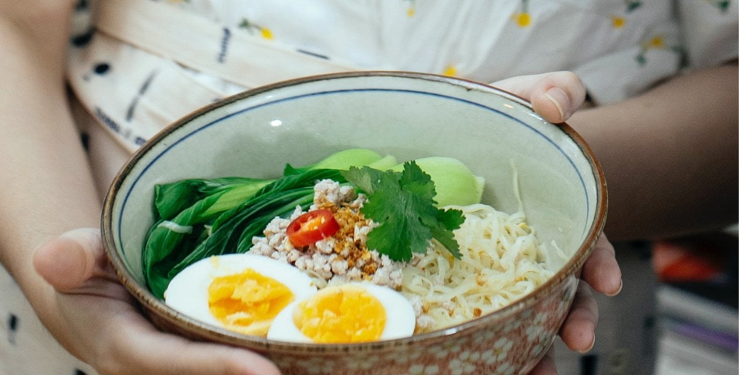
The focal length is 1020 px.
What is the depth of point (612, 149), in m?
0.460
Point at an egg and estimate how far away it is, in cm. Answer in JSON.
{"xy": [238, 291], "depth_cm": 36.4}
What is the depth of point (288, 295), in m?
0.366
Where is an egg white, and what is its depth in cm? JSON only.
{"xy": [224, 265], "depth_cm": 37.6}
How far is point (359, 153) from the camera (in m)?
0.428
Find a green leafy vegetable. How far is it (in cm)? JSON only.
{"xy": [260, 201], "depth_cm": 41.3}
